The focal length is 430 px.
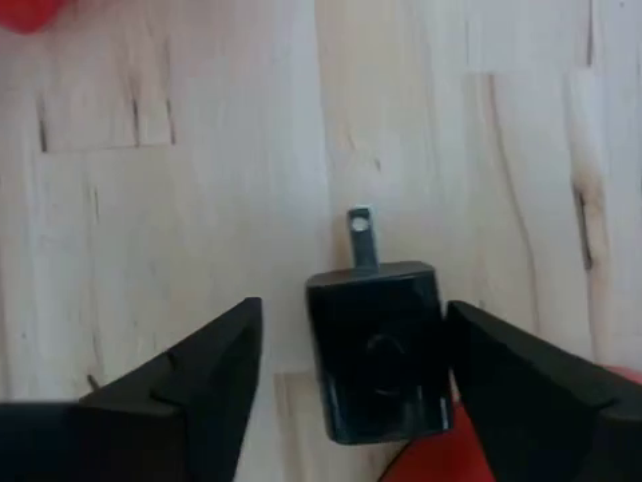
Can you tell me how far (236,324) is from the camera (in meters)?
0.088

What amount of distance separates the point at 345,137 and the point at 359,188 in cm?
1.6

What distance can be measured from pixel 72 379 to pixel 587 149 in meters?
0.177

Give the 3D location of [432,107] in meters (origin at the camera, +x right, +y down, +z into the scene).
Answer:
(0.035, -0.042, 0.138)

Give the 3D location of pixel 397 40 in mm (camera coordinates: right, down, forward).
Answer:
(24, -63, 138)

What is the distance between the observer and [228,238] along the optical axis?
0.132m

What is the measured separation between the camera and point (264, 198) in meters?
0.133

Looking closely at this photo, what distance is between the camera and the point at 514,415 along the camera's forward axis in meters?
0.076

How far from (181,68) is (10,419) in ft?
0.391

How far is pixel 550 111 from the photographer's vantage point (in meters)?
0.141

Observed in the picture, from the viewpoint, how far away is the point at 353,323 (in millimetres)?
100

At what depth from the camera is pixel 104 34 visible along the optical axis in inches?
5.11

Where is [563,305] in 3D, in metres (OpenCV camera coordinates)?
(0.078, 0.021, 0.141)

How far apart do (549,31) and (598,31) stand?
0.017 m

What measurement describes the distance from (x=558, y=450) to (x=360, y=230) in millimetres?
78

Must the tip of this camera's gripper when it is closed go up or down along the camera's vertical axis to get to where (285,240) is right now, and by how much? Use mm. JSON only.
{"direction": "up", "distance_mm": 19}

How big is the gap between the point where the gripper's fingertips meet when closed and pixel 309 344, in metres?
0.031

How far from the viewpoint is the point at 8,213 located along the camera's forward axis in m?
0.127

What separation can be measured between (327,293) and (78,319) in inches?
3.15

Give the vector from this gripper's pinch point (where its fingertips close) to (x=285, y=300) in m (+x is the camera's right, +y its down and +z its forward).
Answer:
(-0.020, -0.001, 0.024)

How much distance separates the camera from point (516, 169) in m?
0.140

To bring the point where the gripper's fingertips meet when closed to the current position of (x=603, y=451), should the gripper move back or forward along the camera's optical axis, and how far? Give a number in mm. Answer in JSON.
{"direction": "back", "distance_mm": 53}

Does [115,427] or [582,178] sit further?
[582,178]

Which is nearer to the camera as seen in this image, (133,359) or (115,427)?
(115,427)
